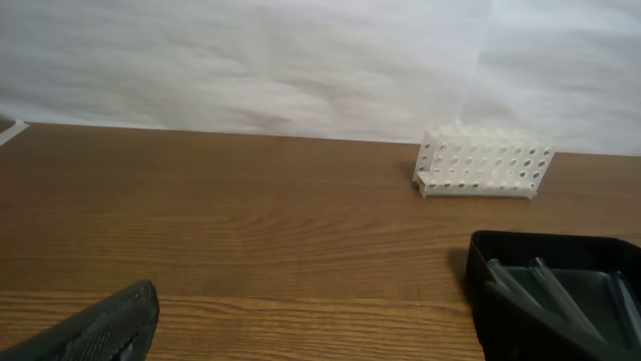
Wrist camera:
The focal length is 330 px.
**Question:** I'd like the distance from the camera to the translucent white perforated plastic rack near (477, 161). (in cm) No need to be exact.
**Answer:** Roughly 45 cm

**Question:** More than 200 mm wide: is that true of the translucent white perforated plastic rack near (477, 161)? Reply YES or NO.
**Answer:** NO

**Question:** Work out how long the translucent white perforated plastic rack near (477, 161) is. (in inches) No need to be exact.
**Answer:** Roughly 7 in

